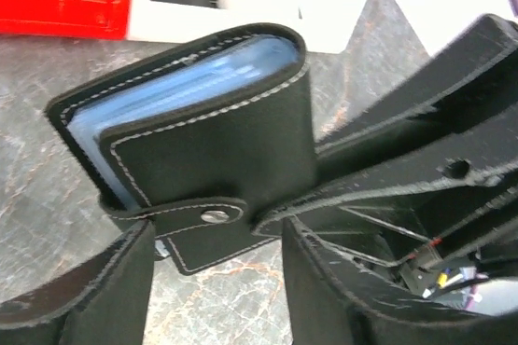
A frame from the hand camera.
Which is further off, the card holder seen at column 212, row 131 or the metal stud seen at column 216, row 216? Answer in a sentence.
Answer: Between the card holder seen at column 212, row 131 and the metal stud seen at column 216, row 216, the one lying at greater depth is the metal stud.
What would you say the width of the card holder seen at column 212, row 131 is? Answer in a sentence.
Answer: To fit around the card holder seen at column 212, row 131, the fingers should spread 7.6 cm.
